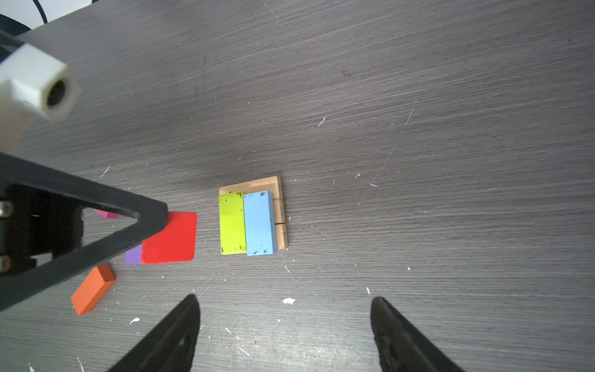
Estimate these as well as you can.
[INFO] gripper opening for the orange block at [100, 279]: 3.5 cm
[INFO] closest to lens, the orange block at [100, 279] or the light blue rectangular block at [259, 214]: the light blue rectangular block
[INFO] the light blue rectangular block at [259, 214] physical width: 3.2 cm
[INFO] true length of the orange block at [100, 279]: 7.4 cm
